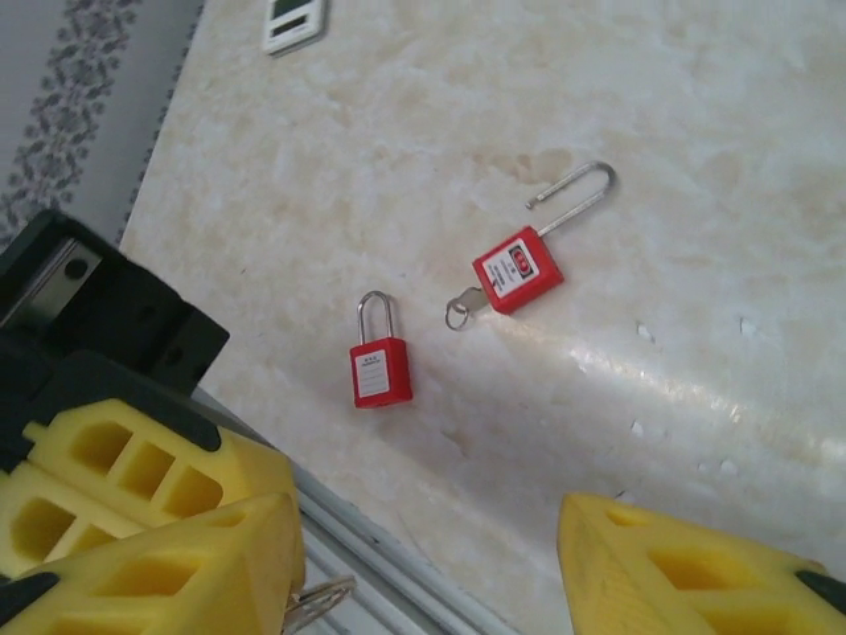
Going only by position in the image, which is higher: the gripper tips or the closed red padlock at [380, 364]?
the closed red padlock at [380, 364]
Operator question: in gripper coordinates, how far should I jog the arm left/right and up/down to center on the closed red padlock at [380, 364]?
left 3.0 centimeters, down 11.6 centimeters
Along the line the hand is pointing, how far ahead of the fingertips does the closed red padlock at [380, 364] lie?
about 25.3 centimeters
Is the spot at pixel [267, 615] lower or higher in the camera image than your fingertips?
lower
